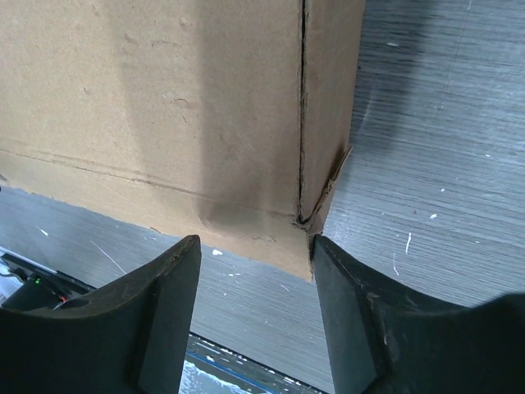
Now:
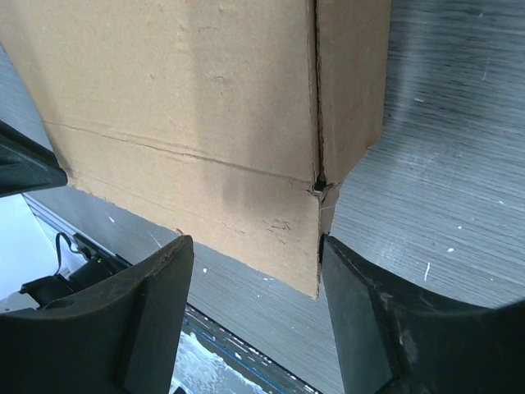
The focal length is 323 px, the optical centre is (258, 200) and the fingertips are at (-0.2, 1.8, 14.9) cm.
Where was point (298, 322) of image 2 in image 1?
[271, 316]
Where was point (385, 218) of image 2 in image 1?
[358, 190]
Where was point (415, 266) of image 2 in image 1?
[395, 239]
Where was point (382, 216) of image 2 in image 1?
[356, 188]
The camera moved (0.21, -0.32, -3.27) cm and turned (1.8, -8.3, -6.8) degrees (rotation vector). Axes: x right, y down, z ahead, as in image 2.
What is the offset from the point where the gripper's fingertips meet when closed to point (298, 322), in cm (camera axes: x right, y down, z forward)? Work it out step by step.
Match in image 1: (271, 316)
Lens distortion: small, but the parallax is too slight for a reliable depth
Estimated depth ≈ 33.4 cm
Right of the camera = (x − centre x) × depth ÷ focal length = (298 − 258) × 33.4 ÷ 323 = 4.1 cm
Down from the camera = (y − centre y) × depth ÷ focal length = (322 − 200) × 33.4 ÷ 323 = 12.6 cm
From the fingertips = (right, down, depth) − fingertips = (4.1, 12.6, 33.4) − (-0.2, 1.8, 14.9) = (4.3, 10.8, 18.5) cm
Between the fingers? no
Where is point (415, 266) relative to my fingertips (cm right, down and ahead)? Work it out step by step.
Match in image 1: (395, 239)
Lens distortion: small
Corrected for the turn = (395, 239) rotated by (-1.8, 8.3, 6.8) degrees = (448, 273)
Shift in x = 448 − 415 = 33 px
Pixels from centre = 448 − 258 = 190 px
Depth = (focal length × move right − pixels from centre × move ahead) ÷ shift = (323 × 0.21 − 190 × (-3.27)) ÷ 33 = (67.83 − (-621.3)) ÷ 33 = 689.13 ÷ 33 = 20.9 cm
Right of the camera = (x − centre x) × depth ÷ focal length = (415 − 258) × 20.9 ÷ 323 = 10.2 cm
Down from the camera = (y − centre y) × depth ÷ focal length = (266 − 200) × 20.9 ÷ 323 = 4.3 cm
From the fingertips = (right, down, depth) − fingertips = (10.2, 4.3, 20.9) − (-0.2, 1.8, 14.9) = (10.4, 2.5, 6.0) cm
Between the fingers? no
